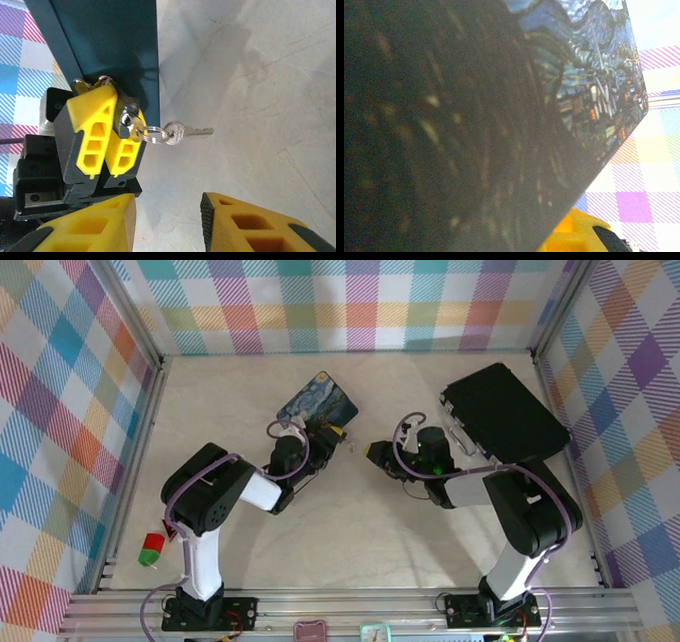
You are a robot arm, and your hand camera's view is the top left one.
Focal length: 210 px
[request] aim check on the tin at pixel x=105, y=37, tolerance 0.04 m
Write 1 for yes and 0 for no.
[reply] 0
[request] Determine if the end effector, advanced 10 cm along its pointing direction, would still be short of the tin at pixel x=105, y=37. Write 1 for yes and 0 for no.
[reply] 0
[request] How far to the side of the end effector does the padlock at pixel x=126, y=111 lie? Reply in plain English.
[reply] For the fingers to line up with the padlock at pixel x=126, y=111, the hand should shift 2.7 cm left.
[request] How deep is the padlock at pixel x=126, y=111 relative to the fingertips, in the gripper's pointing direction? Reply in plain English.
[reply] Looking down the gripper's axis, the fingertips are behind the padlock at pixel x=126, y=111 by 5.9 cm.
